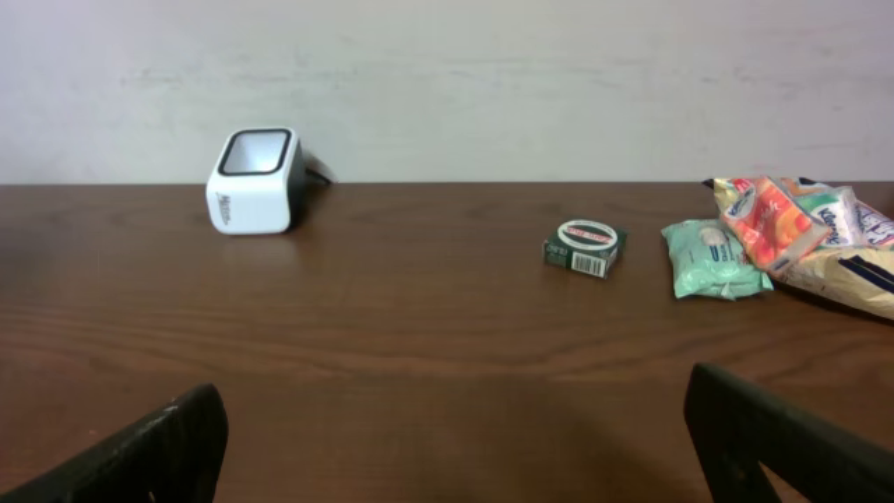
- What's the distance from my viewpoint to the round label?
(a) 0.28 m
(b) 0.19 m
(c) 0.66 m
(d) 0.43 m
- d
- which way to nudge the arm for the round label, left or right
(a) left
(b) right
- b
- Is the pale green packet sitting left or right of the fingertips?
(a) left
(b) right
- b
- If the hand keeps moving straight where it points, how far until the fingertips are level with the pale green packet?
(a) 0.38 m
(b) 0.20 m
(c) 0.27 m
- c
- Along the approach direction, how far is the colourful snack bag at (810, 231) past the fingertips?
(a) 0.54 m
(b) 0.12 m
(c) 0.25 m
- c
- Would the gripper have to move left or right to meet the colourful snack bag?
(a) left
(b) right
- b
